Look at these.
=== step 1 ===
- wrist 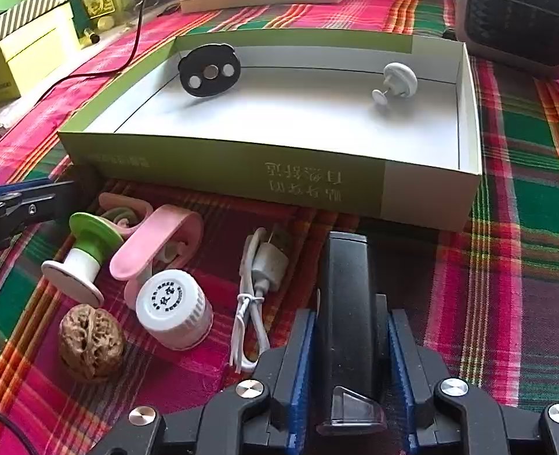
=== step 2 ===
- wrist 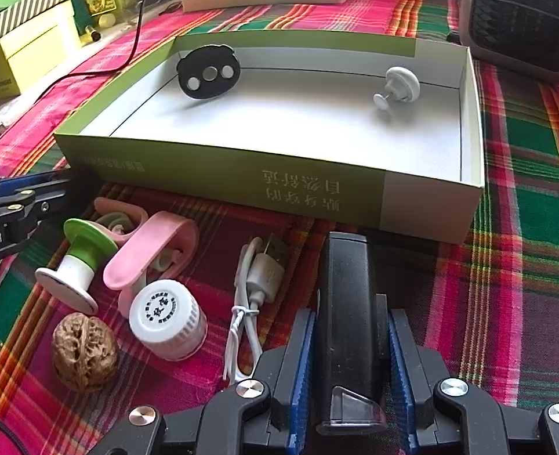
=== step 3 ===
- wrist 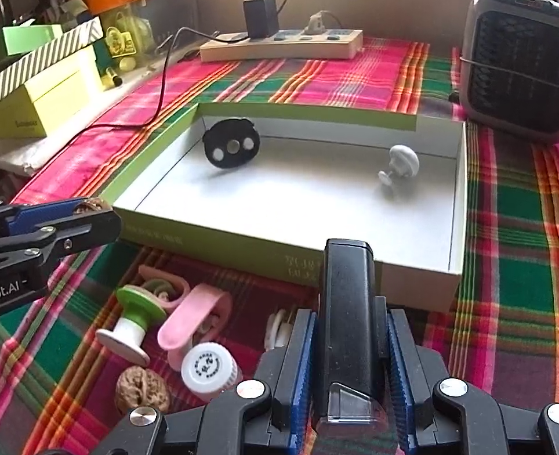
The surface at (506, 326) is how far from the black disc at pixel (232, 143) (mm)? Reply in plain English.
Straight-line distance, the black disc at pixel (232, 143) to the surface at (506, 326): 235 millimeters.

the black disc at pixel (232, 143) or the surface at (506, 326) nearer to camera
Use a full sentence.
In the comparison between the black disc at pixel (232, 143) and the surface at (506, 326), the closer to the camera is the surface at (506, 326).

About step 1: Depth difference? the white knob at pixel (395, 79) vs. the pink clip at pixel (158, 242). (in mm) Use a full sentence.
Compared with the pink clip at pixel (158, 242), the white knob at pixel (395, 79) is farther from the lens by 63 millimeters.

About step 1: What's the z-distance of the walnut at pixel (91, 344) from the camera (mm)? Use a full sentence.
The picture puts the walnut at pixel (91, 344) at a depth of 115 millimeters.

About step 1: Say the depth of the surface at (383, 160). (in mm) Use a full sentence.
The scene depth at the surface at (383, 160) is 125 millimeters.

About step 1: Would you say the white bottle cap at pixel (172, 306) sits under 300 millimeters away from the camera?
yes

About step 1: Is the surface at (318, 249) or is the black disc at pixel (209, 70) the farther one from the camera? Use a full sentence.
For the surface at (318, 249) versus the black disc at pixel (209, 70), the deeper object is the black disc at pixel (209, 70).

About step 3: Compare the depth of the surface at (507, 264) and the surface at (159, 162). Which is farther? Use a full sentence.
For the surface at (507, 264) versus the surface at (159, 162), the deeper object is the surface at (159, 162).

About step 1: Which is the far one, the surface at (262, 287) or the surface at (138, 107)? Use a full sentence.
In terms of distance to the camera, between the surface at (262, 287) and the surface at (138, 107) the larger belongs to the surface at (138, 107).

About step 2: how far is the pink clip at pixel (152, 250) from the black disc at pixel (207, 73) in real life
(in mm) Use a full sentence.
The Euclidean distance from the black disc at pixel (207, 73) to the pink clip at pixel (152, 250) measures 154 millimeters.

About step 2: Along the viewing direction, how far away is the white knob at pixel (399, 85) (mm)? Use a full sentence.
The range from the camera to the white knob at pixel (399, 85) is 200 millimeters.

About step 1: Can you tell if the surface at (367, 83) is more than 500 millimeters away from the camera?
no

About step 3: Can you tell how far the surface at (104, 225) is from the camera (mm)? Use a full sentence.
Seen from the camera, the surface at (104, 225) lies at a depth of 180 millimeters.

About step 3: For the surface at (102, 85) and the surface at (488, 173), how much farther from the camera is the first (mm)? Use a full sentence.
The depth gap between the surface at (488, 173) and the farther surface at (102, 85) is 312 millimeters.

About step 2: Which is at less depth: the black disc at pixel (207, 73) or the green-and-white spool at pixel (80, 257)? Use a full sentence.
The black disc at pixel (207, 73) and the green-and-white spool at pixel (80, 257) differ in depth, and the closer of them is the green-and-white spool.

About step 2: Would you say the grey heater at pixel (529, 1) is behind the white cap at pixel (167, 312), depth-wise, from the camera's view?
yes

